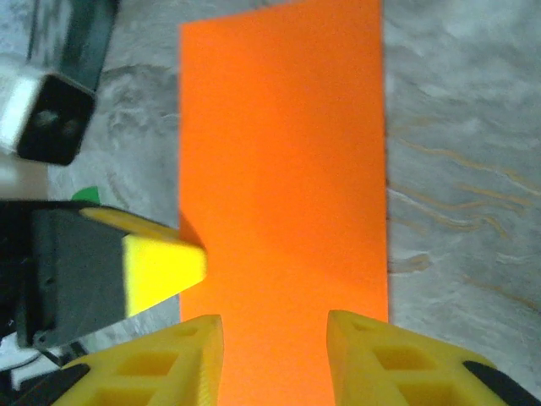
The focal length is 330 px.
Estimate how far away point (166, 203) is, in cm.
26.5
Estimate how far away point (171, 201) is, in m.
0.259
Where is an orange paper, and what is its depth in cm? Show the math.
Location: (282, 161)
Edge pixels: (180, 205), (385, 201)
Size in the image = √((385 - 180)² + (205 - 201)²) = 205 px
Physical size ≈ 9.9 cm
Depth = focal length · physical size / size in the image = 330 · 9.9 / 205 = 15.9 cm
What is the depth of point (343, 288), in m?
0.140
